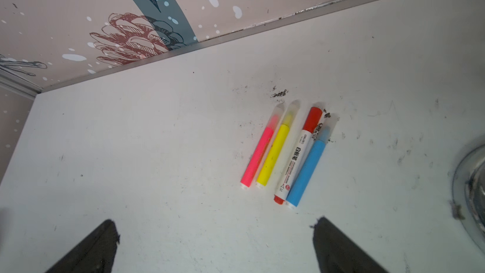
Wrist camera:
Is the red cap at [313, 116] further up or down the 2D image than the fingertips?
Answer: Up.
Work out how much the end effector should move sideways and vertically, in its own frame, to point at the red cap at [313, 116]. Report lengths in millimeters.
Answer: Right 148 mm; down 49 mm.
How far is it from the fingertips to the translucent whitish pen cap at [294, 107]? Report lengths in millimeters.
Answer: 274 mm.
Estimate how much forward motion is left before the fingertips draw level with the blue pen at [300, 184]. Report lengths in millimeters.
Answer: 146 mm.
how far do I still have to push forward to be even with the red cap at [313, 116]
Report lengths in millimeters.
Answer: 209 mm.
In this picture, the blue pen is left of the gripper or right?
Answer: Right.
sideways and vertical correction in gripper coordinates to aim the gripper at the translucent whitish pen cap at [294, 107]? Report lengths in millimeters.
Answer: Right 128 mm; down 47 mm.
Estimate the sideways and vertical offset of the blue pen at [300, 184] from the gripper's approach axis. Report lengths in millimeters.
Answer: Right 117 mm; down 116 mm.
